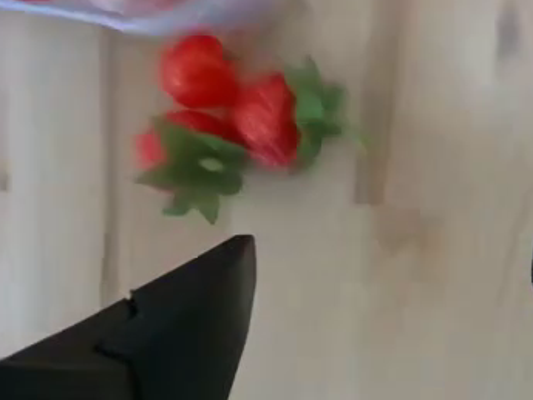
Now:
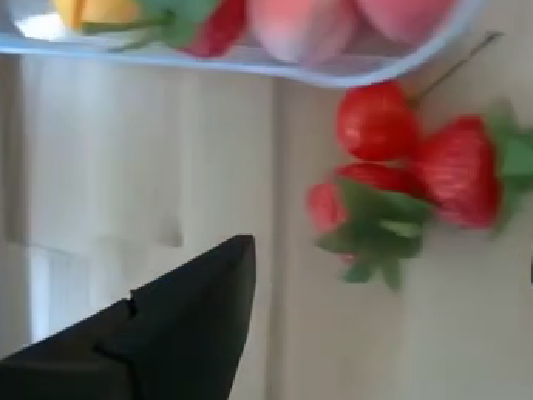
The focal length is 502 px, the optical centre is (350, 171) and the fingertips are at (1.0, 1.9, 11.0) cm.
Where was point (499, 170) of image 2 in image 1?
[295, 115]
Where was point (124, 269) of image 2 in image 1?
out of view
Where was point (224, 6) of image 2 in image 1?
out of view
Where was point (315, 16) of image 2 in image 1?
out of view
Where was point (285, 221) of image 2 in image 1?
[114, 165]
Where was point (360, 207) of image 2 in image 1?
[179, 147]
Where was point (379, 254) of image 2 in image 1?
[199, 191]
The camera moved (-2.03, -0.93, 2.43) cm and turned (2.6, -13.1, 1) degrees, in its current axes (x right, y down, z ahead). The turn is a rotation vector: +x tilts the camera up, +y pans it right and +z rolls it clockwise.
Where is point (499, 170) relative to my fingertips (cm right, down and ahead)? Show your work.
Same point in image 1: (295, 115)
Lens distortion: small
Corrected for the turn = (295, 115) rotated by (-2.6, 13.1, -1) degrees = (410, 138)
Shift in x = 410 - 499 = -89 px
Pixels from centre = 410 - 350 = 60 px
Depth = (focal length · move right - pixels from centre · move ahead) / shift = (502 · (-2.03) - 60 · 2.43) / (-89) = (-1019.06 - 145.8) / (-89) = -1164.86 / (-89) = 13.1 cm
Right of the camera = (x - centre x) · depth / focal length = (499 - 350) · 13.1 / 502 = 3.9 cm
Down from the camera = (y - centre y) · depth / focal length = (170 - 171) · 13.1 / 502 = 0.0 cm
From the fingertips = (right, down, depth) - fingertips = (3.9, 0.0, 13.1) - (1.0, 1.9, 11.0) = (2.9, -1.9, 2.1) cm
Would closing now pinch that exact spot? no
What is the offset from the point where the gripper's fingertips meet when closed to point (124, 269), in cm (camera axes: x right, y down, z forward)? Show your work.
Same point in image 1: out of view, so can't triangulate
Estimated depth ≈ 19.7 cm
Right of the camera = (x - centre x) · depth / focal length = (124 - 350) · 19.7 / 502 = -8.9 cm
Down from the camera = (y - centre y) · depth / focal length = (269 - 171) · 19.7 / 502 = 3.8 cm
From the fingertips = (right, down, depth) - fingertips = (-8.9, 3.8, 19.7) - (1.0, 1.9, 11.0) = (-9.9, 1.9, 8.7) cm
Would closing now pinch that exact spot? no
